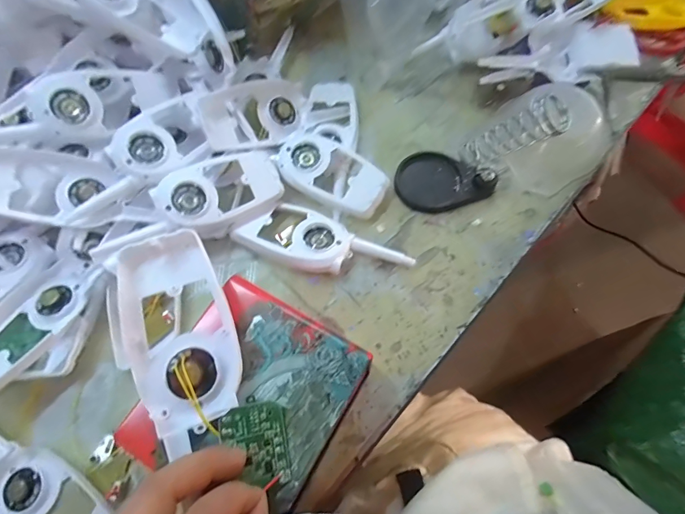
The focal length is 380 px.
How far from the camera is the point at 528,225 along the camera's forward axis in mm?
358

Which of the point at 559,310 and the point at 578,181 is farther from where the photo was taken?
the point at 559,310

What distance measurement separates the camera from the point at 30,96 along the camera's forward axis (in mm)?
314

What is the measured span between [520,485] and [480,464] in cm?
3.2

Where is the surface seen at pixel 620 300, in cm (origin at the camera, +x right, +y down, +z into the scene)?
(68.0, 10.6, 93.5)

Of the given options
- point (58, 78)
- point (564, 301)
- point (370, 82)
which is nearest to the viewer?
point (58, 78)

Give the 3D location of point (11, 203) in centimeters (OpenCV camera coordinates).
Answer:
(-26.6, -4.3, 30.6)

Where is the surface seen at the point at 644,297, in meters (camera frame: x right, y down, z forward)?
(0.706, 0.094, 0.894)

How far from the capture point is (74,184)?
322 millimetres

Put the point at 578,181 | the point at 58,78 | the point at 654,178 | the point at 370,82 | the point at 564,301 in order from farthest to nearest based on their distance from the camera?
the point at 654,178
the point at 564,301
the point at 370,82
the point at 578,181
the point at 58,78

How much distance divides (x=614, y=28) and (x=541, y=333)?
85.5 cm

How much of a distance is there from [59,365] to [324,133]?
31.1cm

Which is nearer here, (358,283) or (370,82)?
(358,283)

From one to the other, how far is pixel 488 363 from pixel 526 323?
0.16 m

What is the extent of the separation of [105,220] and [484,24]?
41.2cm

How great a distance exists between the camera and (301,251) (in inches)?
13.11

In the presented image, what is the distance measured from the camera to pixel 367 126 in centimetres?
41.1

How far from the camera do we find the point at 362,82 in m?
0.43

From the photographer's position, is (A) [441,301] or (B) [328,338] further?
(A) [441,301]

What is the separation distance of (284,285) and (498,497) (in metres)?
0.24

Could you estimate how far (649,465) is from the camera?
1.698 ft

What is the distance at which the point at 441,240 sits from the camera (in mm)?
357

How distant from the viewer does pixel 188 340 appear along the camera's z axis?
0.23 metres
